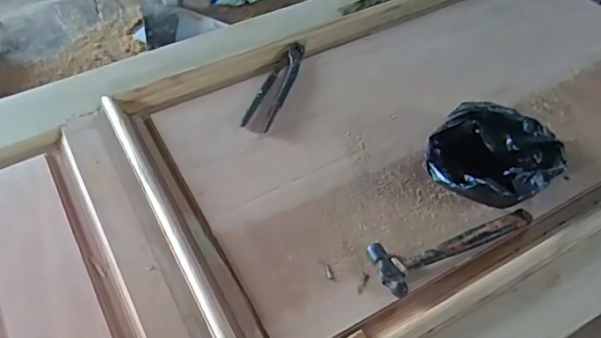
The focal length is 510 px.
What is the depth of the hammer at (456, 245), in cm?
70.5
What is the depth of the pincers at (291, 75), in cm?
90.0
